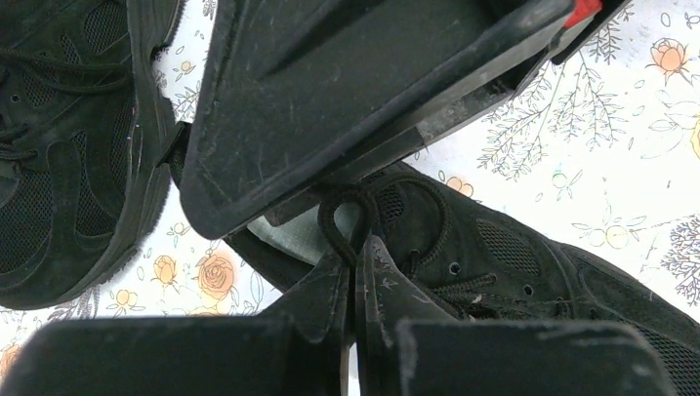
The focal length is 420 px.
1. Can you estimate how far the point at <566, 93> is from the point at <685, 258>?
Options: 0.16 m | 0.11 m | 0.07 m
0.11 m
2. camera to the point at <133, 365> distance pls
Options: 0.02 m | 0.03 m
0.03 m
3. How far does the camera sit from the point at <315, 201>?
Options: 0.13 m | 0.07 m
0.13 m
4. How far is the point at <566, 74> from where the picture was taken?
Options: 0.54 m | 0.16 m | 0.36 m | 0.24 m
0.24 m
5. Tell me if the point at <685, 258> is beyond 0.5 m from the camera.
Options: No | Yes
No
6. Now find how far the point at <245, 149> is from the point at <315, 201>. No need to be exact.
0.05 m.
7. I want the one farther from the camera, the point at <245, 149> or the point at <641, 278>.
Options: the point at <641, 278> | the point at <245, 149>
the point at <641, 278>
8. What's the distance from my viewpoint to the point at <566, 93>?
Options: 0.40 m | 0.24 m | 1.17 m | 0.68 m
0.24 m
